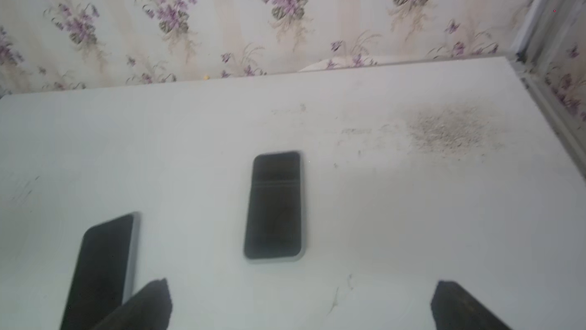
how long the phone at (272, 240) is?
141 mm

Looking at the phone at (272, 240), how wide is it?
70 mm

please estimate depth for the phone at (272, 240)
335 mm

